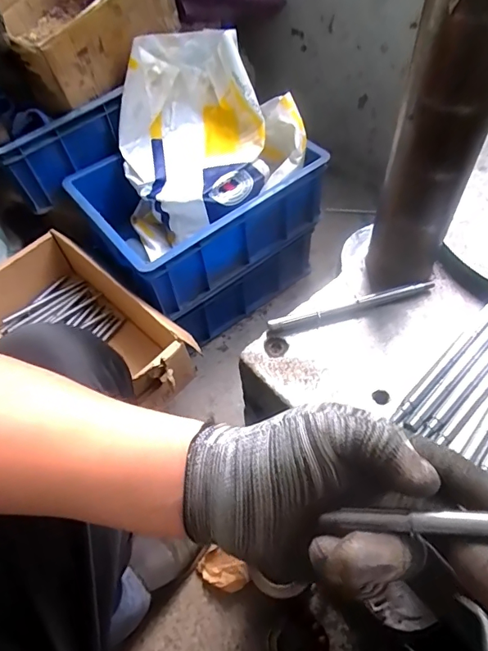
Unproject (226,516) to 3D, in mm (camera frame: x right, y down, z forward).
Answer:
(-9, 101, 246)

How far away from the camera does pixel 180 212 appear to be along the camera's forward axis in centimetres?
82.6

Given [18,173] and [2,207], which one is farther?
[2,207]

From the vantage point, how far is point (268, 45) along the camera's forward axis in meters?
1.108

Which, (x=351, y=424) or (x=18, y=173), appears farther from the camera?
(x=18, y=173)

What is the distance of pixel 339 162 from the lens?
1.217 metres

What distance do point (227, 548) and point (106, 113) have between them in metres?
0.769

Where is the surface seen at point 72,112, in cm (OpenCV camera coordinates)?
(-28.4, -35.2, 77.1)

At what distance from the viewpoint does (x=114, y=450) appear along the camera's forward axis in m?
0.269

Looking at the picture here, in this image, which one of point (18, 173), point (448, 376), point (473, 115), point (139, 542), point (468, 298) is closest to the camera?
point (473, 115)

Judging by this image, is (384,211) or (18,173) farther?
(18,173)

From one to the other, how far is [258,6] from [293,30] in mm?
100

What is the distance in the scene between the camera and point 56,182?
2.805ft

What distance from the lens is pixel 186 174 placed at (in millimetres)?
899

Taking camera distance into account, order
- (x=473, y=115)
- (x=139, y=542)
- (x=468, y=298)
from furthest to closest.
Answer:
(x=139, y=542)
(x=468, y=298)
(x=473, y=115)

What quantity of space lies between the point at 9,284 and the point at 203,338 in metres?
0.374

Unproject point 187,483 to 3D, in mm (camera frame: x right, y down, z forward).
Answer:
(-31, 86, 255)

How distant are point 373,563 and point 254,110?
789 millimetres

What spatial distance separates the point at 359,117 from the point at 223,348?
65.6cm

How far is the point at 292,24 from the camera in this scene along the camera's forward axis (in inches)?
42.52

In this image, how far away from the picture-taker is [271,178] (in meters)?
0.817

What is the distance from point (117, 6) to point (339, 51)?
54.3cm

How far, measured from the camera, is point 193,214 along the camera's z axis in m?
0.821
